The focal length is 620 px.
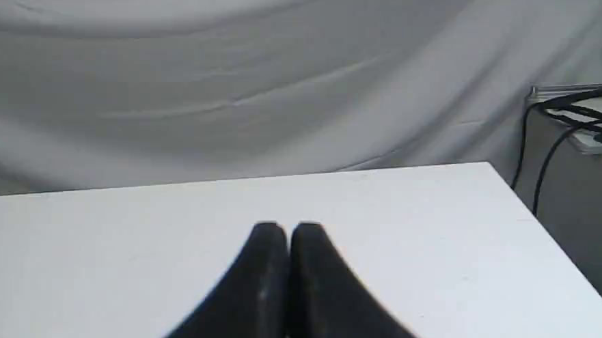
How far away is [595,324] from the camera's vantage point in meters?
0.461

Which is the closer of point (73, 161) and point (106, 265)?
point (106, 265)

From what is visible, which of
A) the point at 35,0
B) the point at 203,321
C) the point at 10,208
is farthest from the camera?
the point at 35,0

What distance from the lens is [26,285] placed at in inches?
21.29

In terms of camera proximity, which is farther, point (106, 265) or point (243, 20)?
point (243, 20)

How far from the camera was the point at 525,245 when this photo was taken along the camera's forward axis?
558 mm

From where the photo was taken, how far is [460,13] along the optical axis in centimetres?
121.9

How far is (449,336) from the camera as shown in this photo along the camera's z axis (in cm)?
45.7

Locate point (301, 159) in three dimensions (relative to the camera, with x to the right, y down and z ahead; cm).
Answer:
(0.0, -2.0, 131.4)

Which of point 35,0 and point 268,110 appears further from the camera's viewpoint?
point 268,110

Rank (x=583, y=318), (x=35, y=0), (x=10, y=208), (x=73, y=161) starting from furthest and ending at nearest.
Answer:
(x=73, y=161)
(x=35, y=0)
(x=10, y=208)
(x=583, y=318)

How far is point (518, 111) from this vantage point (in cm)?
134.5

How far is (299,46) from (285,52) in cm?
2.9

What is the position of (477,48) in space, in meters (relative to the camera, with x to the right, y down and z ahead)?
(0.358, -0.245, 1.255)

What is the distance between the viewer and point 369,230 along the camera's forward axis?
1.946 feet

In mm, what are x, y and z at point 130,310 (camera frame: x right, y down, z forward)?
(-135, 111, 502)

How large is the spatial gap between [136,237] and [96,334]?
136 mm

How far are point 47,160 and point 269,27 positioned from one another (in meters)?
0.518

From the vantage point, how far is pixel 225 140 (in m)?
1.266

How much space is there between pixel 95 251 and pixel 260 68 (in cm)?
67.1

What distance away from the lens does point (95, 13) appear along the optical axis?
3.587 feet

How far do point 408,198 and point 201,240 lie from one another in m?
0.215

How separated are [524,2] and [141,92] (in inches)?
30.44
